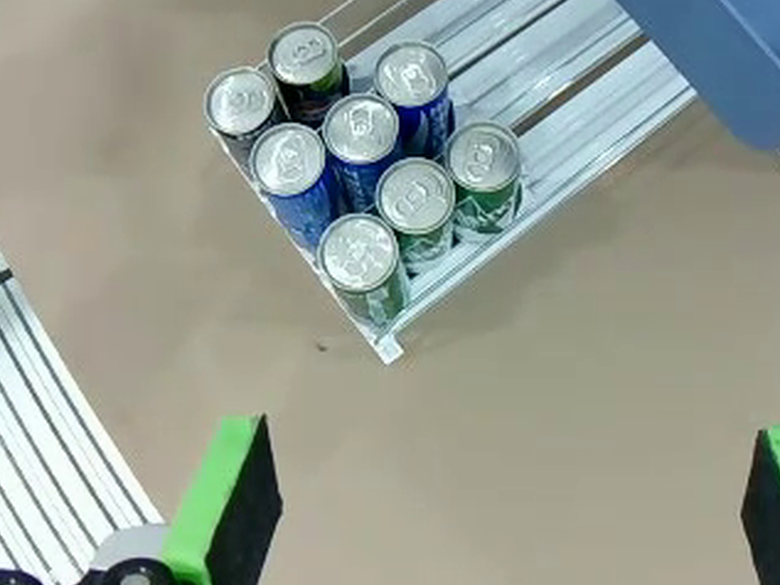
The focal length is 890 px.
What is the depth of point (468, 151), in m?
0.59
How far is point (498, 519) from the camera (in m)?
0.65
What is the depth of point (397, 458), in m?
0.66
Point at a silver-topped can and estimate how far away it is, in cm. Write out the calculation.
Position in the image: (417, 188)
Endpoints: (393, 225), (455, 194)
Apparent size = √((455 - 393)² + (225 - 194)²) = 69 px
Real size ≈ 4.5 cm
Depth = focal length · real size / apparent size = 890 · 4.5 / 69 = 58.0 cm
